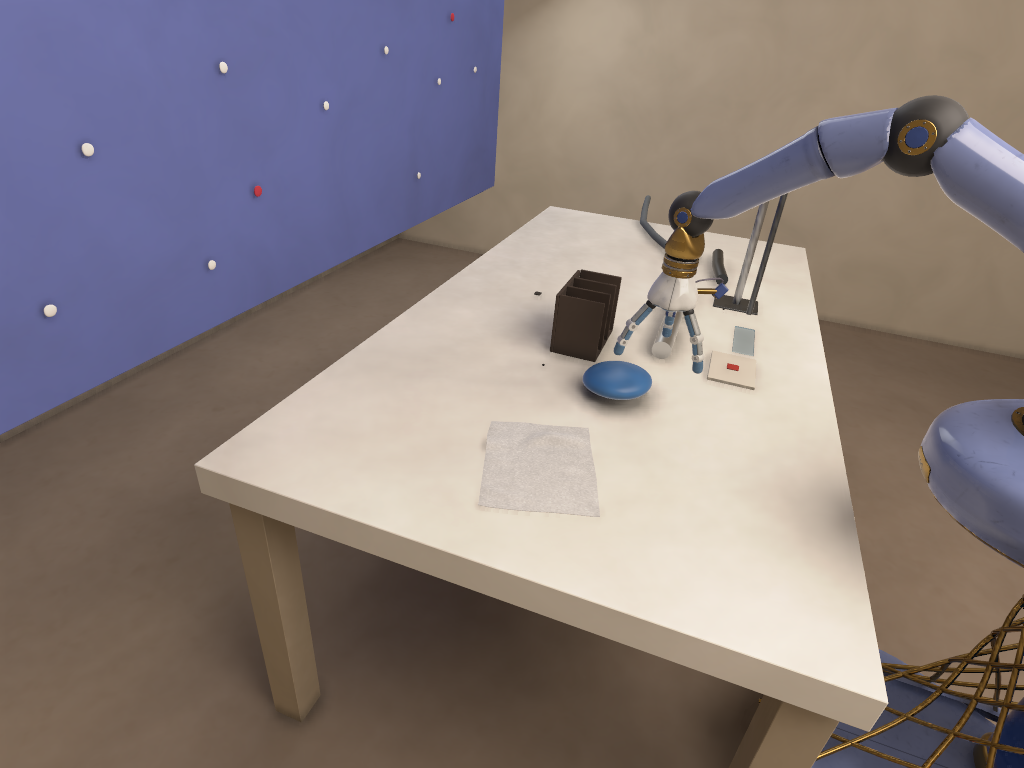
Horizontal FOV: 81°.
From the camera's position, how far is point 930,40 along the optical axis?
2.789 m

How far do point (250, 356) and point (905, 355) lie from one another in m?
3.301

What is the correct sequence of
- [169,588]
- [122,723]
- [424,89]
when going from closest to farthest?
[122,723] < [169,588] < [424,89]

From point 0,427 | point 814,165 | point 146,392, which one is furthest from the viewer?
point 146,392

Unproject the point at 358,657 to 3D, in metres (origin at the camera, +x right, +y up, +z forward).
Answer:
(-0.376, -0.670, 1.468)

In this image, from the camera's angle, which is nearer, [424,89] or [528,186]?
[424,89]

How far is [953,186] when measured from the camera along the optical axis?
73.7cm

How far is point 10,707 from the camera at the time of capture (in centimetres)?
130.8

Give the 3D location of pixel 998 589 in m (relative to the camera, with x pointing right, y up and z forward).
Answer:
(1.466, -0.619, 1.808)

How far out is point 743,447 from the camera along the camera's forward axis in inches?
43.22

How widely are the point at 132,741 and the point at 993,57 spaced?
4028mm

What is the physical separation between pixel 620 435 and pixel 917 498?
1670 mm

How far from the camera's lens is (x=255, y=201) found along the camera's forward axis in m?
1.469

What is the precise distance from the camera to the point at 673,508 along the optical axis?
0.941 m

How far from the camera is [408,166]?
2111 mm

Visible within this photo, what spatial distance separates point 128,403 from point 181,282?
4.197 feet

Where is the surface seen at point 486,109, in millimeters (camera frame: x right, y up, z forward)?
(-111, 1197, 2615)

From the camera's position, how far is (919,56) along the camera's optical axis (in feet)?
9.281

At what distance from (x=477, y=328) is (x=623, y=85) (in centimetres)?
251.6

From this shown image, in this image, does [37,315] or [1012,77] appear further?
[1012,77]

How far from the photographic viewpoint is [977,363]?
124.62 inches

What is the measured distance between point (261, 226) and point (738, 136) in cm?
270.9

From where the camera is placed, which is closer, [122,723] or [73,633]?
[122,723]
